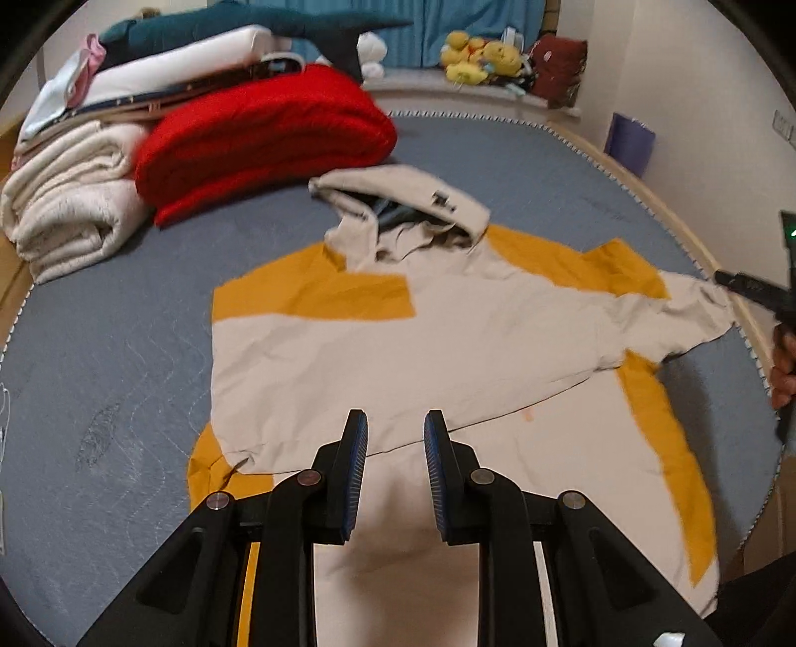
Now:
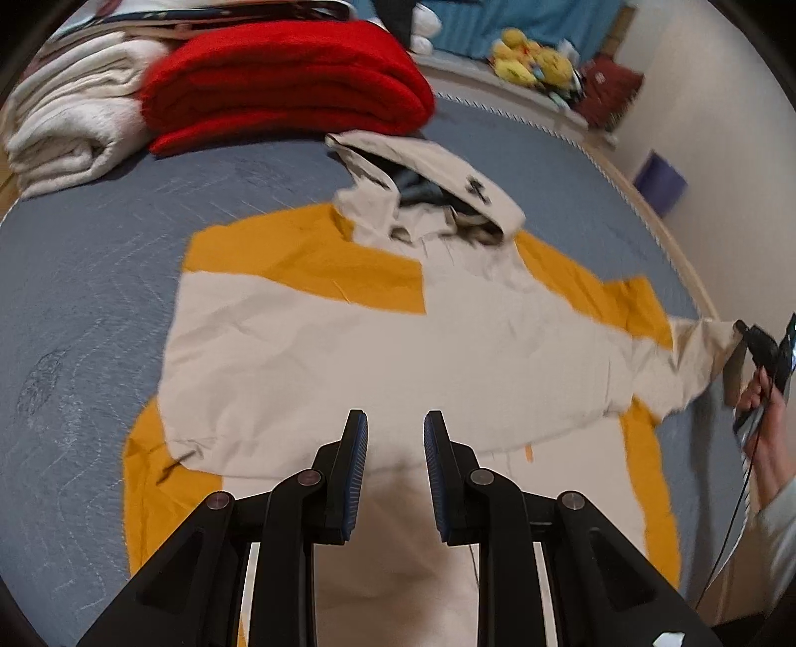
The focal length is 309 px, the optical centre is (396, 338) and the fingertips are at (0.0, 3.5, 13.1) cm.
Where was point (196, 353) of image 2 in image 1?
[237, 382]
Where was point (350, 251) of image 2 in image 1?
[345, 278]
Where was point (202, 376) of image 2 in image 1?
[246, 398]
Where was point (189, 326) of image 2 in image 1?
[227, 363]
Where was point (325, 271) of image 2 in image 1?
[328, 299]
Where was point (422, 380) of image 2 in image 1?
[423, 372]
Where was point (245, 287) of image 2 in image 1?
[266, 324]
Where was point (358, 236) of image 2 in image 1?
[351, 265]
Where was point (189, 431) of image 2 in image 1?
[241, 442]
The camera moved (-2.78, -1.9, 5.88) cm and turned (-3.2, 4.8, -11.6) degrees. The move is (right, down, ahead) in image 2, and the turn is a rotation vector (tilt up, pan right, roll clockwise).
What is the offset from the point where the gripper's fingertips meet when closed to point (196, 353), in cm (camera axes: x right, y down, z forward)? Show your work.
Match in image 1: (237, 382)
Lens distortion: significant, but it mostly cancels in the depth
Without the rotation = (237, 382) rotated by (3.2, -4.8, 11.6) degrees = (199, 329)
Parallax in y = 329 − 353 = -24 px
Pixels from centre = 329 − 338 = -9 px
Depth = (focal length × move down − pixels from centre × move ahead) / parallax = (309 × (-1.9) − (-9) × 5.88) / (-24) = (-587.1 − (-52.92)) / (-24) = -534.18 / (-24) = 22.3 cm
Right of the camera ≈ -17.0 cm
Down from the camera ≈ 1.2 cm
From the fingertips = (right, down, depth) − fingertips = (-17.0, 1.2, 22.3) − (0.0, 3.5, 13.1) = (-17.0, -2.3, 9.2) cm
Between the fingers? no
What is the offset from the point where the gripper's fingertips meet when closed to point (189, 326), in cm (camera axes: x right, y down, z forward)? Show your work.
Match in image 1: (227, 363)
Lens distortion: significant, but it mostly cancels in the depth
Without the rotation = (227, 363) rotated by (3.2, -4.8, 11.6) degrees = (192, 308)
Parallax in y = 308 − 326 = -18 px
Pixels from centre = 308 − 338 = -30 px
Depth = (focal length × move down − pixels from centre × move ahead) / parallax = (309 × (-1.9) − (-30) × 5.88) / (-18) = (-587.1 − (-176.4)) / (-18) = -410.7 / (-18) = 22.8 cm
Right of the camera ≈ -18.3 cm
Down from the camera ≈ -1.1 cm
From the fingertips = (right, down, depth) − fingertips = (-18.3, -1.1, 22.8) − (0.0, 3.5, 13.1) = (-18.3, -4.6, 9.7) cm
Between the fingers? no
